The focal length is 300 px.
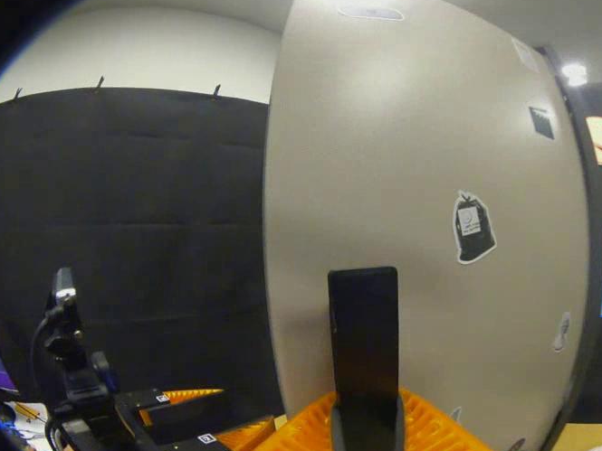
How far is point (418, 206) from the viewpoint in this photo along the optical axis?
0.142 metres

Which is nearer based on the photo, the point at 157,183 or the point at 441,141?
the point at 441,141

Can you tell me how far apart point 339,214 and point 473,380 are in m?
0.152

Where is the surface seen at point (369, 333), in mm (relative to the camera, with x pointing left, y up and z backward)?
(-25, -46, -100)

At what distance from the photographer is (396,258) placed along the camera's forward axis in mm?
134

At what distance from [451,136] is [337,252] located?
0.113 m

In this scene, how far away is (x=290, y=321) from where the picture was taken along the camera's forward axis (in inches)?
4.64

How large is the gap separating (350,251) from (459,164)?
9.6 centimetres

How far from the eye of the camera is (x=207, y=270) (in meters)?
0.599

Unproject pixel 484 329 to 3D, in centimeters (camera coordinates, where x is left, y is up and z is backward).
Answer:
(-11.5, -7.4, -14.5)

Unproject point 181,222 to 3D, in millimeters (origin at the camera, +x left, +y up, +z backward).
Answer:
(260, 14, -590)

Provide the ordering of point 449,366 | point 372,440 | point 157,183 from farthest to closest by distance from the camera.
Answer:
point 157,183 > point 449,366 > point 372,440

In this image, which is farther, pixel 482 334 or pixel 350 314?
pixel 482 334

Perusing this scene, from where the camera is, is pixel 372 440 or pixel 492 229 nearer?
pixel 372 440

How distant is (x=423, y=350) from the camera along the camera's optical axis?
5.24 inches

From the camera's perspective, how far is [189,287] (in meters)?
0.574

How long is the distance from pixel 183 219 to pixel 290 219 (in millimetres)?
534

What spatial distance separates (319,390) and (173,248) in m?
0.539

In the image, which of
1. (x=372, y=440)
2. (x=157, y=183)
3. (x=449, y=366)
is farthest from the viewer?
(x=157, y=183)

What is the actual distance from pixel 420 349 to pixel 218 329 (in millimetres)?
541

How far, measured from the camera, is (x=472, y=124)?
0.532ft

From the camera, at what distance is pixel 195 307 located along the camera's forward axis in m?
0.568

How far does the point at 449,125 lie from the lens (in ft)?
0.512
